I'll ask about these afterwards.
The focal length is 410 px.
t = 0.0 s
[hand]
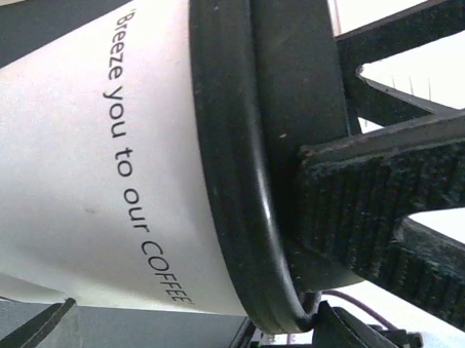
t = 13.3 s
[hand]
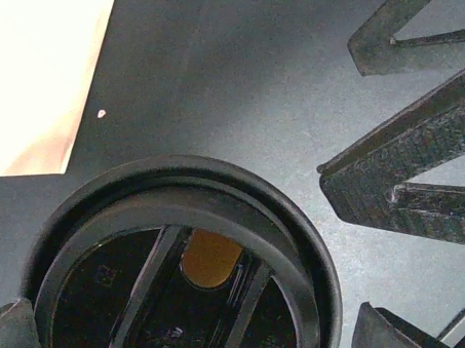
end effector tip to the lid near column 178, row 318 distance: 0.8 cm
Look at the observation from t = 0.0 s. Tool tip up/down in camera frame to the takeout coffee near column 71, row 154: Up
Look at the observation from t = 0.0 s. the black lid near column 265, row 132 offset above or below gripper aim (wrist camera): Up: 5.2 cm
